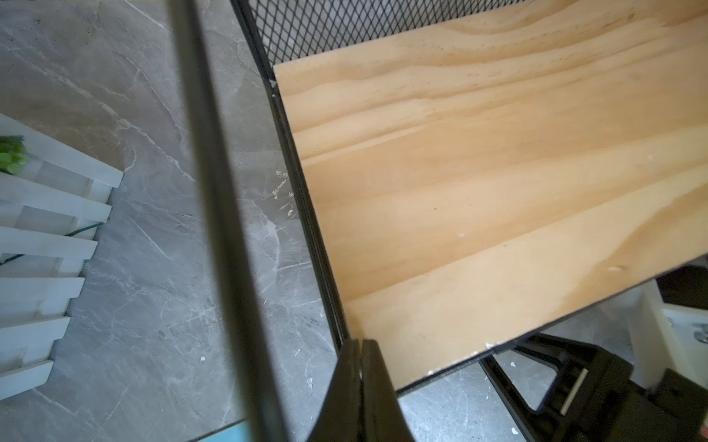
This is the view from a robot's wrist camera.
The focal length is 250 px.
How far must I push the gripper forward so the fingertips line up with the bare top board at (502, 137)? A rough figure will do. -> 0.08 m
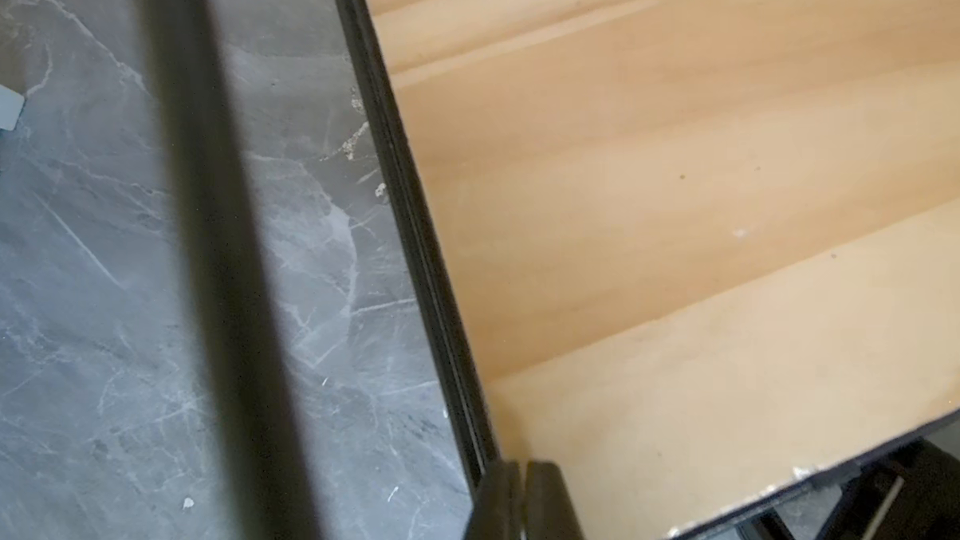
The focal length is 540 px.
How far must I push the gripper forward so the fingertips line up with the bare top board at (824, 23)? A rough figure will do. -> 0.08 m
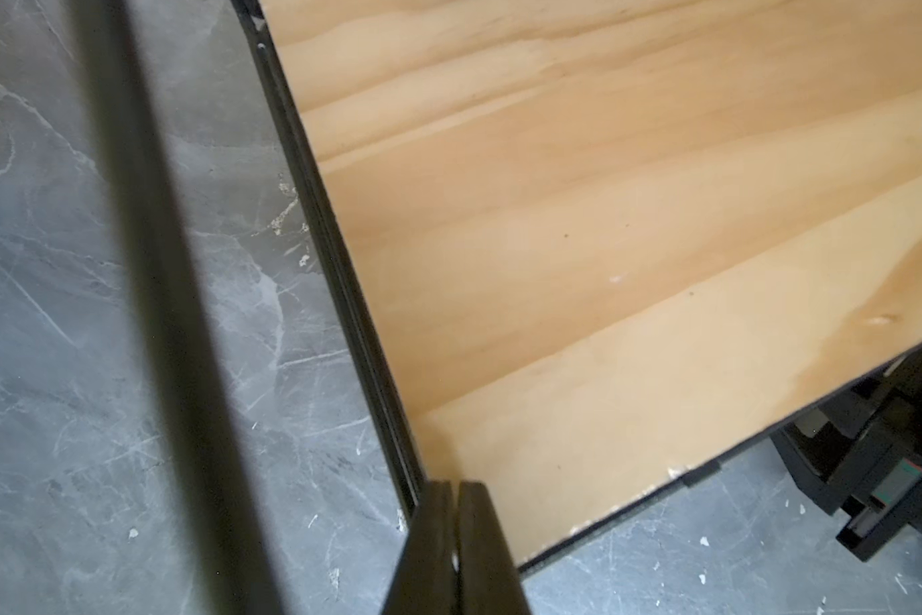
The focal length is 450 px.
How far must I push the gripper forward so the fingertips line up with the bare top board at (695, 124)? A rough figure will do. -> 0.07 m
